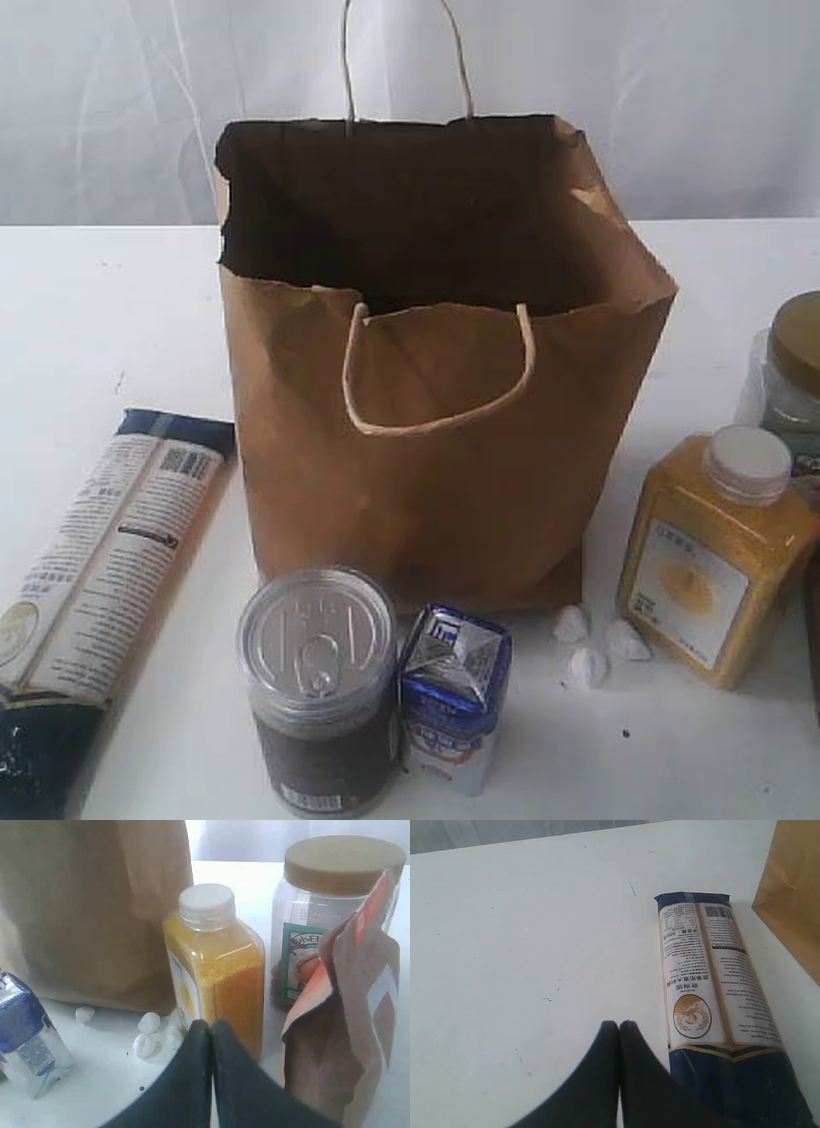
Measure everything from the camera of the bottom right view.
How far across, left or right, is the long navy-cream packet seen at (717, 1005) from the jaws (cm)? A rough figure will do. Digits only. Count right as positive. 8
